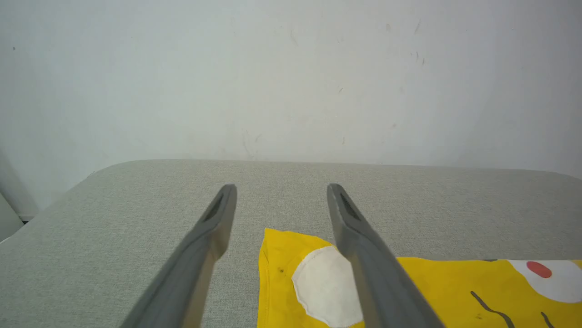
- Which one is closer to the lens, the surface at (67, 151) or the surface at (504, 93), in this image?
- Pretty sure it's the surface at (504, 93).
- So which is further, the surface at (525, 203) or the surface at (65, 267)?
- The surface at (525, 203), it's more distant.
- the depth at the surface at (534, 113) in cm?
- The camera is 56.3 cm from the surface at (534, 113).
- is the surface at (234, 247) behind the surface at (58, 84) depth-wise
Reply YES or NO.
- NO
